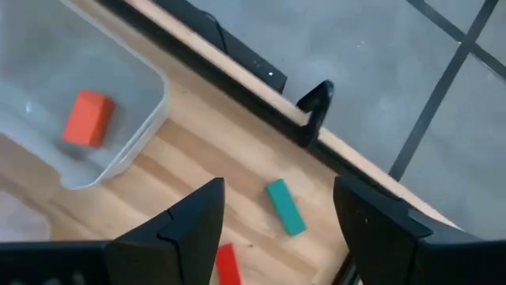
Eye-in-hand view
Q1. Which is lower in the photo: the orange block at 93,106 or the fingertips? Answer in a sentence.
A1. The fingertips are lower in the photo.

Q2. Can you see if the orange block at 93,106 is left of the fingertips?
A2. yes

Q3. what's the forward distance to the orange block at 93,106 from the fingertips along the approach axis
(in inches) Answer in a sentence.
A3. Along where the gripper points, the separation between its tips and the orange block at 93,106 is 7.4 inches.

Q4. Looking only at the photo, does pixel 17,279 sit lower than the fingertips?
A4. Yes.

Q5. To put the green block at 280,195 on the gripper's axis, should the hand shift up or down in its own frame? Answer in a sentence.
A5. In the end effector's frame, the vertical direction toward the green block at 280,195 is down.

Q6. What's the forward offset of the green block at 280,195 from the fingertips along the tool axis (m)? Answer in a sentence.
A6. Along the tool axis, the green block at 280,195 sits beyond the tool tip by 0.190 metres.

